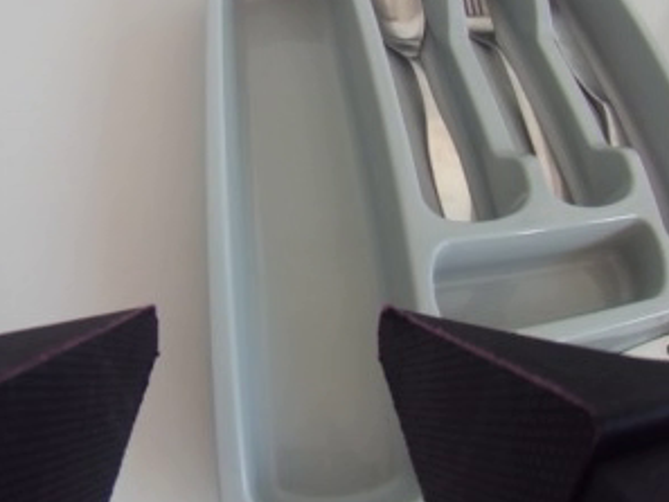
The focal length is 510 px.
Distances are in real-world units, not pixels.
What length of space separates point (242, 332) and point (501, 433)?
0.15m

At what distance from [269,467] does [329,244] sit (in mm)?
113

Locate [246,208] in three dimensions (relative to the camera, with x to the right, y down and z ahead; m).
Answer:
(-0.045, -0.022, 0.260)

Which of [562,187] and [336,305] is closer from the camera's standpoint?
[336,305]

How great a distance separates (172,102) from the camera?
29.5 cm

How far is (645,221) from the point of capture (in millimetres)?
224

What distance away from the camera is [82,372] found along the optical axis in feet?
0.24

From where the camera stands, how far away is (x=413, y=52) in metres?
0.31

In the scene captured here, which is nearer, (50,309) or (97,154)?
(50,309)

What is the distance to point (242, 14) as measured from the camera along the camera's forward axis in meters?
0.32

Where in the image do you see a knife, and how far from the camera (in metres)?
[602, 102], 0.306 metres

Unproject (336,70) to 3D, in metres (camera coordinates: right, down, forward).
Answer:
(0.003, -0.111, 0.304)

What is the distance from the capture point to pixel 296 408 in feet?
0.74

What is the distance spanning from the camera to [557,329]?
0.670 ft

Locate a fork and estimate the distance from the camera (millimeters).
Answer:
(480, 25), 327 millimeters

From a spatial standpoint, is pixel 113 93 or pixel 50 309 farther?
pixel 113 93

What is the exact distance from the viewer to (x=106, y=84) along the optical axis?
299mm

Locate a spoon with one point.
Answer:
(413, 55)

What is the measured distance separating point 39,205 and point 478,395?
27.1cm

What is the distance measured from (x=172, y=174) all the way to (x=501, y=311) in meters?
0.19
